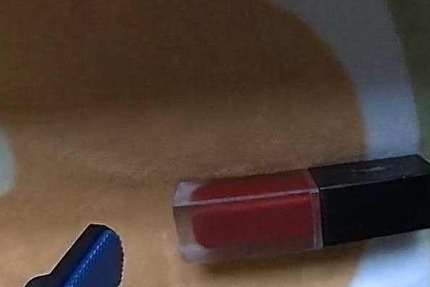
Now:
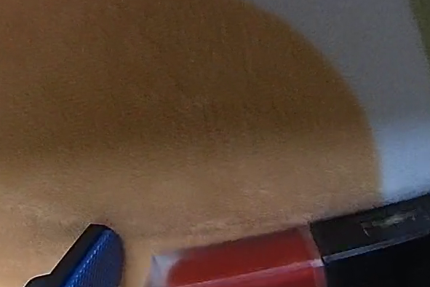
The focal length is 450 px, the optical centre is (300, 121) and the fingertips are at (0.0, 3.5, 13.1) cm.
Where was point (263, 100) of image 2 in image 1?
[274, 70]
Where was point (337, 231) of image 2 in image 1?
[331, 174]
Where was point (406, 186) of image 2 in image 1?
[386, 141]
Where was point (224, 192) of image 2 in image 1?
[243, 142]
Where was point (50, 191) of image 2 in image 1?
[99, 143]
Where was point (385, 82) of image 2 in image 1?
[367, 58]
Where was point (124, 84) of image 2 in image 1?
[165, 56]
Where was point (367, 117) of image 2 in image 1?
[354, 85]
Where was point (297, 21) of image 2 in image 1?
[301, 11]
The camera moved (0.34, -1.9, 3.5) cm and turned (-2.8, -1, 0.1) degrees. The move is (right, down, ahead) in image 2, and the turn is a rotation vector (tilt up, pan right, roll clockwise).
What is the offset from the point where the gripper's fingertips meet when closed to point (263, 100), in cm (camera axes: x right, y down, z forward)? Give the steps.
In image 1: (274, 70)
Lens distortion: small
With the camera's turn undone = (274, 70) rotated by (2.8, 1, -0.1) degrees = (282, 48)
Parallax in y = 48 - 100 = -52 px
Pixels from centre = 48 - 121 = -73 px
Depth = (focal length * move down - pixels from centre * move ahead) / parallax = (450 * (-1.9) - (-73) * 3.5) / (-52) = (-855 - (-255.5)) / (-52) = -599.5 / (-52) = 11.5 cm
Right of the camera = (x - centre x) * depth / focal length = (263 - 300) * 11.5 / 450 = -0.9 cm
Down from the camera = (y - centre y) * depth / focal length = (100 - 121) * 11.5 / 450 = -0.5 cm
From the fingertips = (right, down, depth) - fingertips = (-0.9, -0.5, 11.5) - (0.0, 3.5, 13.1) = (-0.9, -4.0, -1.6) cm
Between the fingers? no
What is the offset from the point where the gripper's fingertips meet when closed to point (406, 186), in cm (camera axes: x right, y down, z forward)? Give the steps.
In image 1: (386, 141)
Lens distortion: small
With the camera's turn undone = (386, 141) rotated by (2.8, 1, -0.1) degrees = (394, 119)
Parallax in y = 119 - 186 = -67 px
Pixels from centre = 119 - 121 = -2 px
Depth = (focal length * move down - pixels from centre * move ahead) / parallax = (450 * (-1.9) - (-2) * 3.5) / (-67) = (-855 - (-7)) / (-67) = -848 / (-67) = 12.7 cm
Right of the camera = (x - centre x) * depth / focal length = (406 - 300) * 12.7 / 450 = 3.0 cm
Down from the camera = (y - centre y) * depth / focal length = (186 - 121) * 12.7 / 450 = 1.8 cm
From the fingertips = (right, down, depth) - fingertips = (3.0, 1.8, 12.7) - (0.0, 3.5, 13.1) = (3.0, -1.7, -0.4) cm
Between the fingers? maybe
